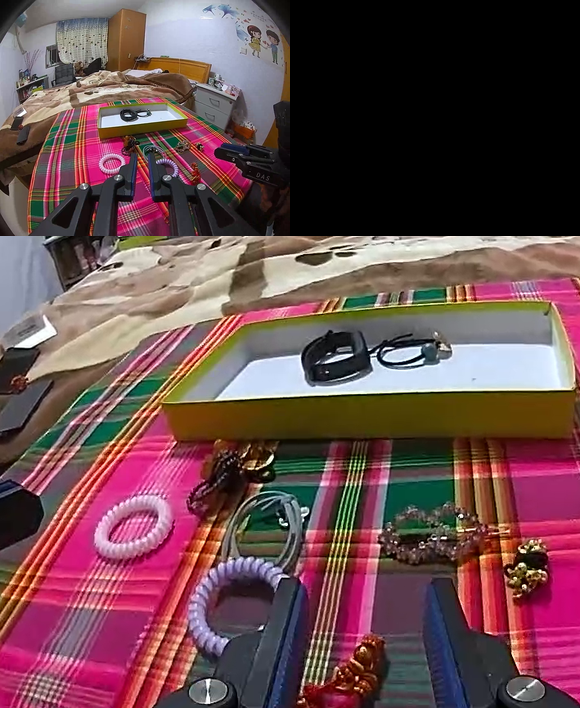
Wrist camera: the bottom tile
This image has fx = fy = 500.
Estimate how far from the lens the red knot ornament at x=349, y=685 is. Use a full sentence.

The camera is separated from the red knot ornament at x=349, y=685 by 0.179m.

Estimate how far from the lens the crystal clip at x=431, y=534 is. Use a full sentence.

The camera is separated from the crystal clip at x=431, y=534 by 0.232m.

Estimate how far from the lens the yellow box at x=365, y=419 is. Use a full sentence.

The camera is separated from the yellow box at x=365, y=419 by 0.303m.

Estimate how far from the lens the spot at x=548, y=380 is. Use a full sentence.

The camera is separated from the spot at x=548, y=380 by 0.315m.

